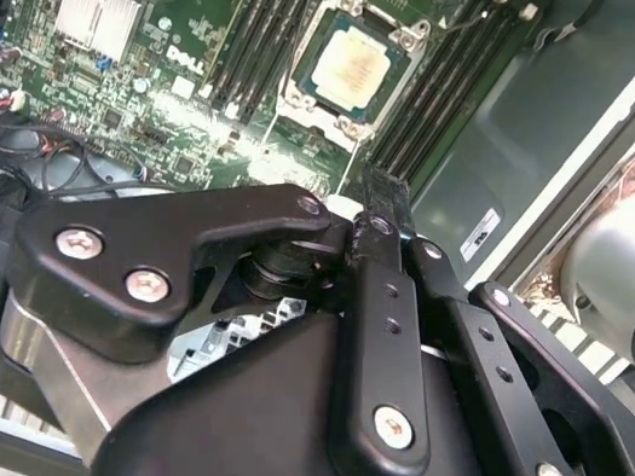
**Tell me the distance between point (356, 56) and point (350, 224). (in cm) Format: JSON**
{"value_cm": 21.3}

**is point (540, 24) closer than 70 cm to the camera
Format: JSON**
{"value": true}

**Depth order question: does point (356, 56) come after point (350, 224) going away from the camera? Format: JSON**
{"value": true}

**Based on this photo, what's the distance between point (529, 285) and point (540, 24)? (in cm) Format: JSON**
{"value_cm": 22.2}

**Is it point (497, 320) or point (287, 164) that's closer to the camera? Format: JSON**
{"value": "point (497, 320)"}

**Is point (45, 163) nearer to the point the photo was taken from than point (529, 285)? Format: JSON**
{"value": true}

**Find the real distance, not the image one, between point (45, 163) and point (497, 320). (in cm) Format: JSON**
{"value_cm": 34.1}

